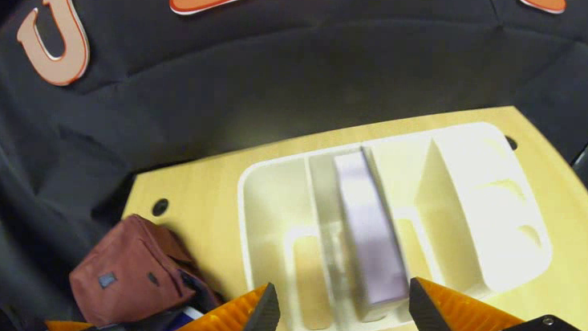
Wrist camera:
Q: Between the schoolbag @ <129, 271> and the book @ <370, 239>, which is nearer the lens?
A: The book
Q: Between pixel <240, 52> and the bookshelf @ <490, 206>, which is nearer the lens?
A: The bookshelf @ <490, 206>
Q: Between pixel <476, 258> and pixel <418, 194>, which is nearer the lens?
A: Pixel <476, 258>
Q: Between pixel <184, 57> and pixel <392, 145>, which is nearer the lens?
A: Pixel <392, 145>
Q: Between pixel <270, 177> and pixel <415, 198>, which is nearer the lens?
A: Pixel <270, 177>
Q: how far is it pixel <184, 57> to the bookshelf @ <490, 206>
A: 48.0 centimeters
